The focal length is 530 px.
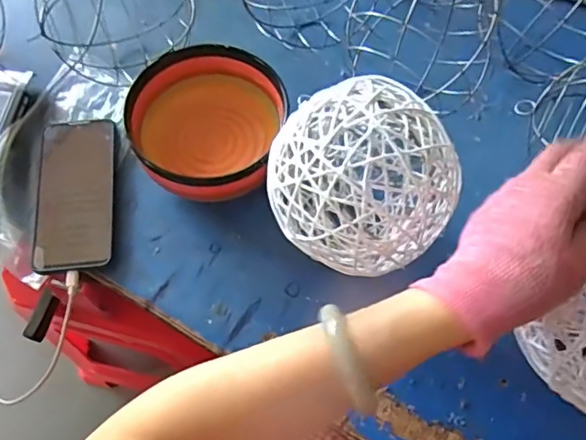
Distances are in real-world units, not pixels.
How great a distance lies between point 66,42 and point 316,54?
10.94 inches

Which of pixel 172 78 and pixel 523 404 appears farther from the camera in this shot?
pixel 172 78

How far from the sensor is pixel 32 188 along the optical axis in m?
0.532

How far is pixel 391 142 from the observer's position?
1.259 ft

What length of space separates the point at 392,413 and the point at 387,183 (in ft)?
0.654

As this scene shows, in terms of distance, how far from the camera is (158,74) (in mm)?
513

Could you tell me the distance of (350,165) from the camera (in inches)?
14.95

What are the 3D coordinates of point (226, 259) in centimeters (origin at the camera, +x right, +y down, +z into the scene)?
(-6.4, 3.9, 50.4)

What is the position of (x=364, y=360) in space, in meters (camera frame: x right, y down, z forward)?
(0.042, 0.083, 0.306)

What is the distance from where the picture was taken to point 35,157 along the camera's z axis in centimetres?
54.7

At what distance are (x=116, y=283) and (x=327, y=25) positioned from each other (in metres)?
0.385

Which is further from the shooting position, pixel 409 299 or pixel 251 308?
pixel 251 308

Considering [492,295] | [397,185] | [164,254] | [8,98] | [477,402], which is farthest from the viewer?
[8,98]

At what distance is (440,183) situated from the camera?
40.0 cm

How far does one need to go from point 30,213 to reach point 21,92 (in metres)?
0.144

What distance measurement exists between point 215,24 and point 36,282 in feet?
1.164

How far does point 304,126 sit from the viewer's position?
0.408 metres

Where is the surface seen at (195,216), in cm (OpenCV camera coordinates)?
(-9.6, -0.3, 52.3)

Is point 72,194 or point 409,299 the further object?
point 72,194

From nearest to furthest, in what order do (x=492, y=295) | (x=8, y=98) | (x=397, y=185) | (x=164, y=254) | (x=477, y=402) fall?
(x=492, y=295)
(x=397, y=185)
(x=477, y=402)
(x=164, y=254)
(x=8, y=98)

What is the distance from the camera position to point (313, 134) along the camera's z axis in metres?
0.401

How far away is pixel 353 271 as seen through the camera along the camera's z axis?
1.394 ft

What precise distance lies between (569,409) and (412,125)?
274 millimetres
